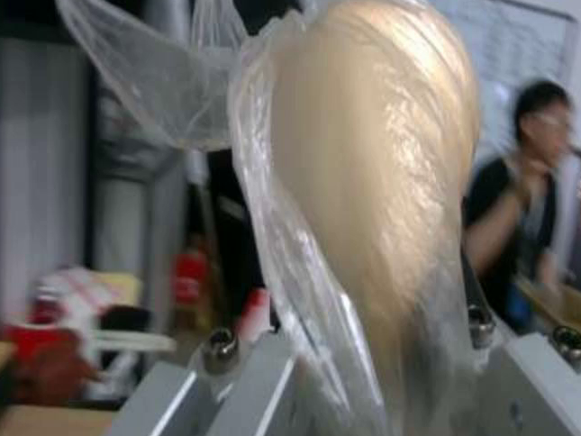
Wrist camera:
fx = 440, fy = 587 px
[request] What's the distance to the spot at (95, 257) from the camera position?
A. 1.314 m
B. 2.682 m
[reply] A
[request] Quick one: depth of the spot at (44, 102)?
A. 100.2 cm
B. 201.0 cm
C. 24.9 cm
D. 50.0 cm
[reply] A
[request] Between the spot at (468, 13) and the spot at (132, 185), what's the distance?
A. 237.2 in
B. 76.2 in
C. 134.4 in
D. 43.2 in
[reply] B
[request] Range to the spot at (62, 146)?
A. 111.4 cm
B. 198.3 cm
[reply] A
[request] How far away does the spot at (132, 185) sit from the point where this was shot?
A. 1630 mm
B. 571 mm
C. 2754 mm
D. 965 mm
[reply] A
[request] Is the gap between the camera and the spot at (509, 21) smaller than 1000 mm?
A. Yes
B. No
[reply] B
